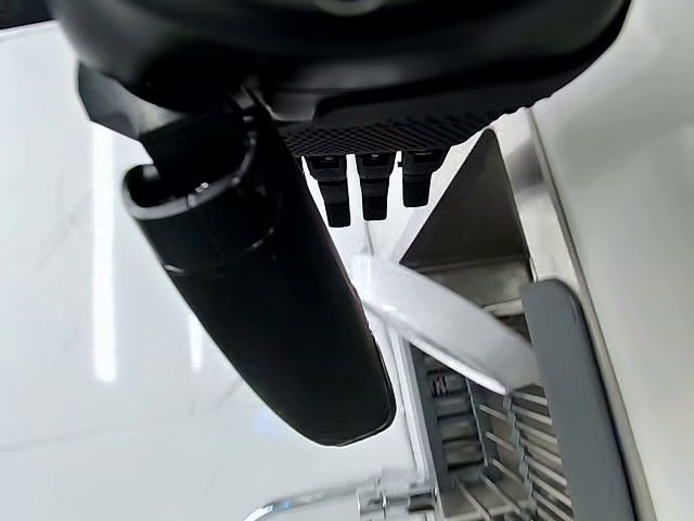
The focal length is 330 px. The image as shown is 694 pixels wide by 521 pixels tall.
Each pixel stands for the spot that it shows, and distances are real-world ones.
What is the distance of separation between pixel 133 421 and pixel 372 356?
0.671m

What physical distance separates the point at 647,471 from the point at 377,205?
0.461 feet

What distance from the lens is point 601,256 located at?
104 mm

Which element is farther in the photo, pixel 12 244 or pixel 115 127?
pixel 12 244

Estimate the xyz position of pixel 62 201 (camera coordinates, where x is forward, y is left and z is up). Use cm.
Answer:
(69.2, 60.8, 14.8)

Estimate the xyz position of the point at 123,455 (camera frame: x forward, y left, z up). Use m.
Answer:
(0.559, 0.387, -0.318)

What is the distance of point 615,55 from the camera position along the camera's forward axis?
88 mm

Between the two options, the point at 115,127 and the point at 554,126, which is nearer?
the point at 115,127

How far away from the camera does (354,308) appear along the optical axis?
0.234 ft

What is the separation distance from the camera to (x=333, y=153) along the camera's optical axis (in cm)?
9.1

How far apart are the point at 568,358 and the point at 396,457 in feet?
1.644

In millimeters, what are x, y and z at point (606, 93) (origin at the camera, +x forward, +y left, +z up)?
(92, -74, 50)

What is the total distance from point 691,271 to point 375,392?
81 mm

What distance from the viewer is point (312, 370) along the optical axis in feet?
0.233

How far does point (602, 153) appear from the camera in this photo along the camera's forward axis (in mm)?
96

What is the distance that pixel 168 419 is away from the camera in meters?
0.573

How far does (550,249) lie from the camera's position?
12.5cm

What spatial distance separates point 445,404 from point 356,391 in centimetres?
38.7

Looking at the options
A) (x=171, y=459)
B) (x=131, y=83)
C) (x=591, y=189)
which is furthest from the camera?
(x=171, y=459)

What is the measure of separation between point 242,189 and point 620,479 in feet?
0.489

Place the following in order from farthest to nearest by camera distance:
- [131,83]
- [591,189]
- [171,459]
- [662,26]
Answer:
[171,459] → [591,189] → [662,26] → [131,83]

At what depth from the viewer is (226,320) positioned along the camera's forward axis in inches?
2.40

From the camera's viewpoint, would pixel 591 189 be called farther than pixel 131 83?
Yes
